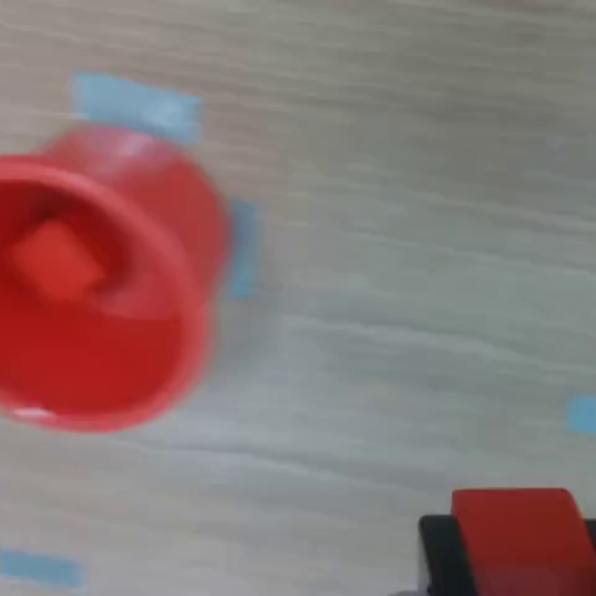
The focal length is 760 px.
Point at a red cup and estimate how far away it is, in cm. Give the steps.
Location: (101, 230)
Edge pixels: (99, 126), (99, 431)
Apparent size = 431 - 126 = 305 px
Actual size ~ 10.7 cm
Depth = focal length * actual size / apparent size = 760 * 10.7 / 305 = 26.7 cm
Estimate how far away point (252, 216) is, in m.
0.294
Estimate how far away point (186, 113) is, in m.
0.276
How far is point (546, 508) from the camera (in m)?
0.157
